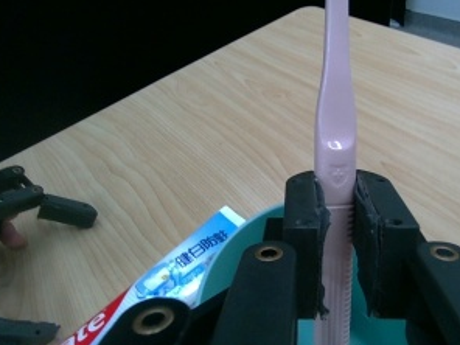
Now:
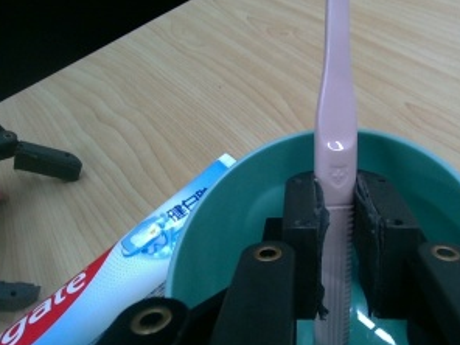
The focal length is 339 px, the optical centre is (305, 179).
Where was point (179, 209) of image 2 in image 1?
[186, 256]
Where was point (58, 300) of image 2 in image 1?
[80, 338]
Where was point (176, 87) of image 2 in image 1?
[181, 143]
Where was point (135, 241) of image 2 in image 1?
[148, 285]
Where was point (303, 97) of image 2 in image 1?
[294, 154]
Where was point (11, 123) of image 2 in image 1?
[30, 173]
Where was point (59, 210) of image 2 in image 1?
[75, 255]
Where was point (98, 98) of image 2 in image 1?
[110, 151]
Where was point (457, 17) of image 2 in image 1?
[426, 86]
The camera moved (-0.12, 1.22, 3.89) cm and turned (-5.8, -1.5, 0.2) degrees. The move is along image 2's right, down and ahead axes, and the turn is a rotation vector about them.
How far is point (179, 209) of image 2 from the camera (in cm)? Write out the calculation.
Match in image 1: (186, 256)
Lens distortion: small
With the camera's turn undone = (186, 256) rotated by (5.8, 1.5, -0.2) degrees = (198, 220)
Shift in x = 198 - 179 = 19 px
Pixels from centre = 198 - 305 = -107 px
Depth = (focal length × move right - pixels from centre × move ahead) / shift = (339 × (-0.12) - (-107) × 3.89) / 19 = (-40.68 - (-416.23)) / 19 = 375.55 / 19 = 19.8 cm
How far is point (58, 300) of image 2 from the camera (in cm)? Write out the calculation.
Match in image 1: (80, 338)
Lens distortion: small
With the camera's turn undone = (80, 338) rotated by (5.8, 1.5, -0.2) degrees = (102, 296)
Shift in x = 102 - 58 = 44 px
Pixels from centre = 102 - 305 = -203 px
Depth = (focal length × move right - pixels from centre × move ahead) / shift = (339 × (-0.12) - (-203) × 3.89) / 44 = (-40.68 - (-789.67)) / 44 = 748.99 / 44 = 17.0 cm
